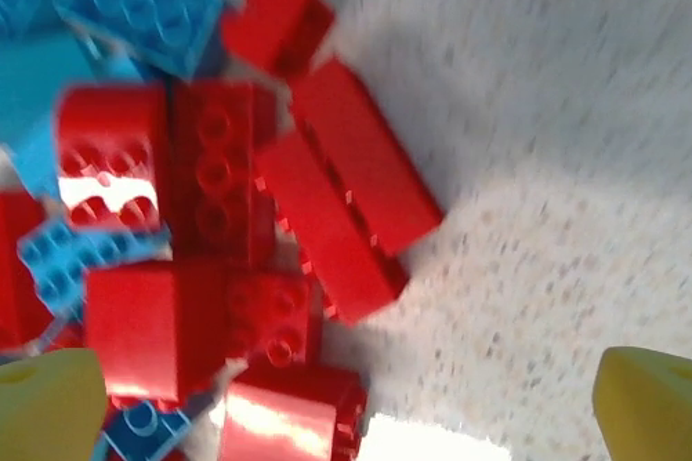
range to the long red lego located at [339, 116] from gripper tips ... 4in.
